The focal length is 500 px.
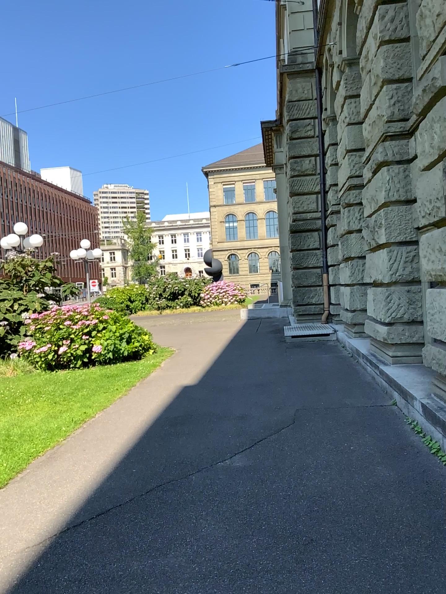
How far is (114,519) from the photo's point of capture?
10.5 ft

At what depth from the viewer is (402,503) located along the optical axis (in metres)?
3.14

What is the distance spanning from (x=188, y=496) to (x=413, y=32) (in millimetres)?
4605

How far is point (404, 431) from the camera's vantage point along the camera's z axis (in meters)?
4.46

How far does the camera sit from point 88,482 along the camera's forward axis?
3844 mm

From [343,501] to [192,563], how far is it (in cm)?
112

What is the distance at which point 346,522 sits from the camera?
2.96m

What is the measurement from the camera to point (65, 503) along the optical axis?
3.50m

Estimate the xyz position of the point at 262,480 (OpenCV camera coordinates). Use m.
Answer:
(0.30, 1.40, 3.66)

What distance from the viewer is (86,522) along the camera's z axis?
3197mm

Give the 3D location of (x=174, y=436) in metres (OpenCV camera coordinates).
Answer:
(-0.46, 1.41, 4.80)

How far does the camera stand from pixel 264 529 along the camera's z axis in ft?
9.67

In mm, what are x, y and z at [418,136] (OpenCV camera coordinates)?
(1787, -1402, 4520)

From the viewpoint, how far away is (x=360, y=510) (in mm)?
3088
